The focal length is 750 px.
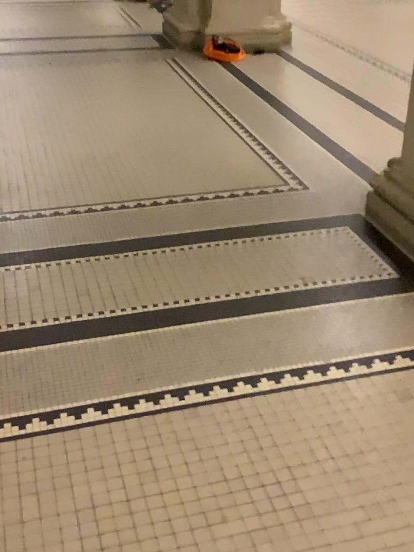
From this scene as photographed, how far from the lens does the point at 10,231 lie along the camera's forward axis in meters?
3.35

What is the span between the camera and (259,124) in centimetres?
467

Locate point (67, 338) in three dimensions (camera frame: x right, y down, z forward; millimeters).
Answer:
(-480, 212, 2619)

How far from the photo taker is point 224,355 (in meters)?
2.55

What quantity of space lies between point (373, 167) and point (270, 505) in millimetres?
2586

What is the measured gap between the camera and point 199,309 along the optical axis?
2783 mm

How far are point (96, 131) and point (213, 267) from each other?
1820mm

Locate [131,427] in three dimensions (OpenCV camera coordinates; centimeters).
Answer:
(-22, 44, 224)

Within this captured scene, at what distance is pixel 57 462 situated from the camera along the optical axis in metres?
2.11

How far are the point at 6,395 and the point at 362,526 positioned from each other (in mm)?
1119

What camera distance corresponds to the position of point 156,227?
3381mm

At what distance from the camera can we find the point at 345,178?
3.95m

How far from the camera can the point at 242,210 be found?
11.6 ft

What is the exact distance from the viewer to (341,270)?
305cm

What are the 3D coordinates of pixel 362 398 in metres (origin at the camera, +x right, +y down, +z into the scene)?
(0.48, 0.38, 2.36)
